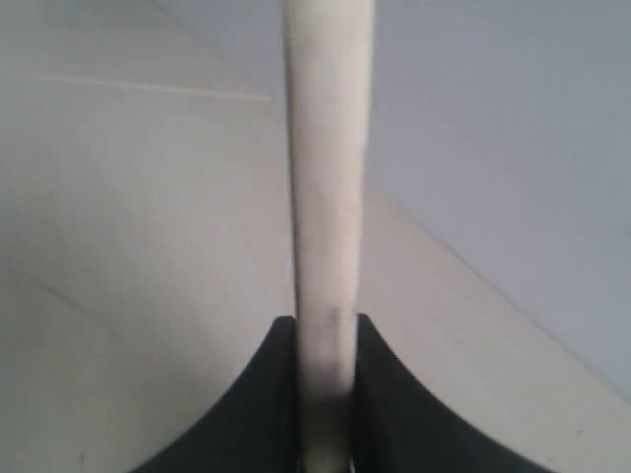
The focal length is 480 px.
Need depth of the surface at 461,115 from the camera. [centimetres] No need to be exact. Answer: 47
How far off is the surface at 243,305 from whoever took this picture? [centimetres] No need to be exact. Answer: 33
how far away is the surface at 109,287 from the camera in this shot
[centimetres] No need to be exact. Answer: 31
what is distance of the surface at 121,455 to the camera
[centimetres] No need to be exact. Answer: 22
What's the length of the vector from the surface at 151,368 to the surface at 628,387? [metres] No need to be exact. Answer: 0.35
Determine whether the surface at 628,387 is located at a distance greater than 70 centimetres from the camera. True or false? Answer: False
